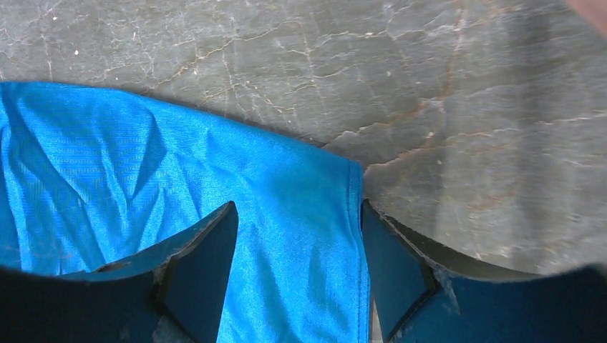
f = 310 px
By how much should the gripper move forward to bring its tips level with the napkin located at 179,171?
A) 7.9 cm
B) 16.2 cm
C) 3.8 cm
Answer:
C
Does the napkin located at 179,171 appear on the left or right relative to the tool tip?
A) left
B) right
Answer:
A
